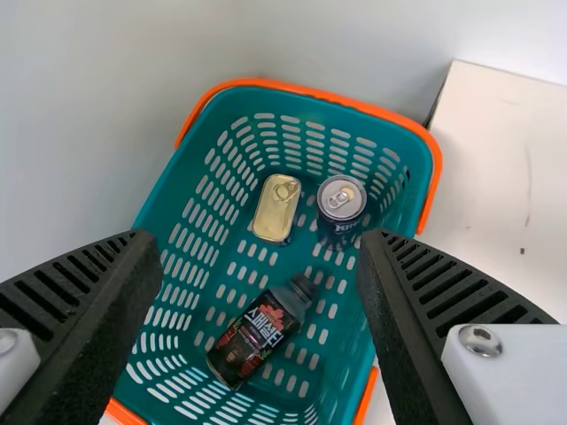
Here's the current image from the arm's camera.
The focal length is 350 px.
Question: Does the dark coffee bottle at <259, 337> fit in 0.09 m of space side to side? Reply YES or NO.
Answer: YES

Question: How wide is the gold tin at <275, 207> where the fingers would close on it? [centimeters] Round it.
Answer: roughly 6 cm

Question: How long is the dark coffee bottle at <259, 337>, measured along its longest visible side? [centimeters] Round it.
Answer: roughly 16 cm

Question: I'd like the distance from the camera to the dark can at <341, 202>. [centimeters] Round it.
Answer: roughly 38 cm

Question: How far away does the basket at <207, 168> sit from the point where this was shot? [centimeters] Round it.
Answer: roughly 43 cm

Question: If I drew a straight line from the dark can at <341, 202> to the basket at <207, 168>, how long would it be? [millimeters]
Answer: roughly 169 mm

